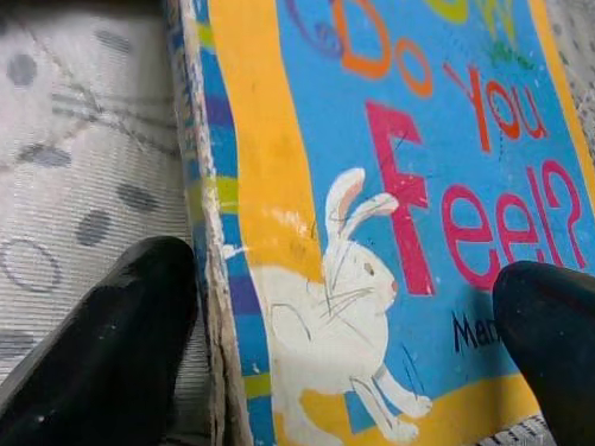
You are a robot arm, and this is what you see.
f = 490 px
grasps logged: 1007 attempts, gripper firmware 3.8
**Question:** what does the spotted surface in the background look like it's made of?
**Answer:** Woven fabric

**Question:** Can you tell me whether point column 118, row 164 or point column 252, row 326 is closer to the camera? Use a full sentence.
**Answer:** Point column 118, row 164 and point column 252, row 326 differ in depth, and the closer of them is point column 252, row 326.

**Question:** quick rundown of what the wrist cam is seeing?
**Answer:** A worn children's book with a white rabbit on its blue and yellow cover lies on pale fabric patterned with grey spots. Two dark gripper fingers reach in from the lower left and right, and the visible title text reads "Do You Feel?".

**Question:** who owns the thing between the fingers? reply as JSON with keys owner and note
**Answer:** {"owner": null, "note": "can't tell ownership from the photo"}

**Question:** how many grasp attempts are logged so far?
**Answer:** 1007 grasp attempts are logged so far.

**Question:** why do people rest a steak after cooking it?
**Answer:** Resting lets the juices settle back into the meat, so less runs out when you cut it.

**Question:** what is distance of point column 308, row 55 to the camera
Use a full sentence.
**Answer:** The distance from the camera to point column 308, row 55 is 10.5 centimetres.

**Question:** I want to know how far the book at column 413, row 210 is from the camera. Use a full sentence.
**Answer:** The z-distance from the camera to the book at column 413, row 210 is 11.0 centimetres.

**Question:** Depth estimate for point column 364, row 259, please. Use a full sentence.
**Answer:** From the viewpoint of this photo, point column 364, row 259 is 9.5 centimetres away.

